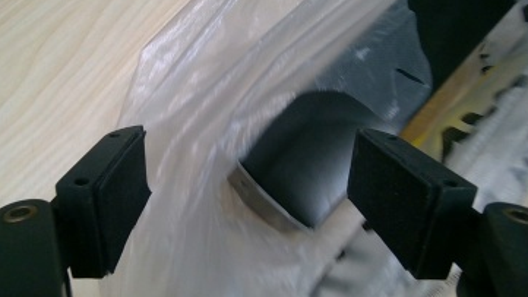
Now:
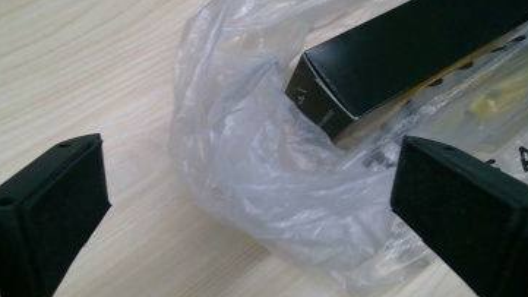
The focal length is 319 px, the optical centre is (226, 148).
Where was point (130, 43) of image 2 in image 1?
[22, 139]
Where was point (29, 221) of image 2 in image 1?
on the gripper
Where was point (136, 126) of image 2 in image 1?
hidden
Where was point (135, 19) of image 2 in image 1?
[21, 107]
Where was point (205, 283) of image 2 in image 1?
out of view
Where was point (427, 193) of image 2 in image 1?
on the gripper
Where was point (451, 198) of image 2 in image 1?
on the gripper
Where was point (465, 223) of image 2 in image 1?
on the gripper
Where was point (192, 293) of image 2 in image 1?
out of view
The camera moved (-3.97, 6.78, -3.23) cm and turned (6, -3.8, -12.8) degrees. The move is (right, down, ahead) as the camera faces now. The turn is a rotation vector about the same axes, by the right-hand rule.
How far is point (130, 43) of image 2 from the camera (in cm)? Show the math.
In image 1: (22, 139)
Lens distortion: small
Without the rotation = (22, 139) rotated by (-6, 3.8, 12.8) degrees = (54, 131)
Shift in y = 131 - 43 = 88 px
Pixels from centre = 131 - 148 = -17 px
Depth = (focal length * move down - pixels from centre * move ahead) / shift = (319 * 6.78 - (-17) * (-3.23)) / 88 = (2162.82 - 54.91) / 88 = 2107.91 / 88 = 24.0 cm
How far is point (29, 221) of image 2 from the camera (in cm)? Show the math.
In image 1: it moves with the camera, so can't triangulate
Estimated depth ~ 6.2 cm
